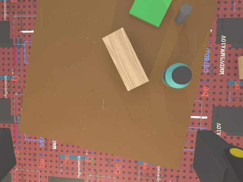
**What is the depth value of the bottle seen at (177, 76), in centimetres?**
29.6

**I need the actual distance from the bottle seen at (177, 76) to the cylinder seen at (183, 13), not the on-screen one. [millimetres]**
118

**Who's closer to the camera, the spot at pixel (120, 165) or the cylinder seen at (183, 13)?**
cylinder seen at (183, 13)

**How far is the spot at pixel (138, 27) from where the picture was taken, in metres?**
0.390

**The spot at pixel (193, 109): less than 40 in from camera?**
yes

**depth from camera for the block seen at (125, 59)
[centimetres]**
33.6

